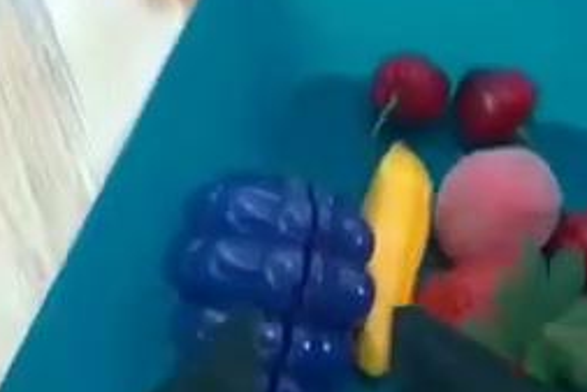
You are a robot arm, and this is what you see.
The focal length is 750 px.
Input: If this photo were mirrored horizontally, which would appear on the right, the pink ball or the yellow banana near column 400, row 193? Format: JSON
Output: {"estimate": "the yellow banana"}
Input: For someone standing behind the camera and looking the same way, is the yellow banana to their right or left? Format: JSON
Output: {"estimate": "right"}
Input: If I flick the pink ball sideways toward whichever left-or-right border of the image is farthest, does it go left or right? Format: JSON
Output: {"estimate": "left"}
